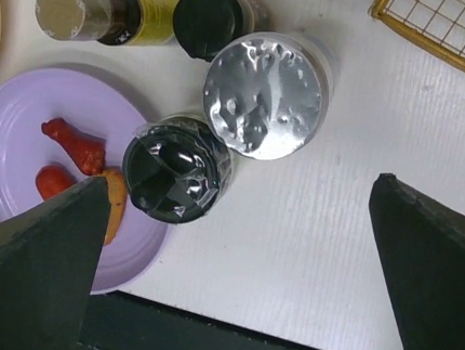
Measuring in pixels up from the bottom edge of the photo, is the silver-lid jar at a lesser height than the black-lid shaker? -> No.
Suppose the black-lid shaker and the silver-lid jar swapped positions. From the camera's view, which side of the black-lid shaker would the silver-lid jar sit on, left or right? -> Left.
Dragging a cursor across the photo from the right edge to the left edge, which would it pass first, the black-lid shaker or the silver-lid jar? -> The silver-lid jar.
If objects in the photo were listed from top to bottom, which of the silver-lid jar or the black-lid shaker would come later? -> The black-lid shaker.
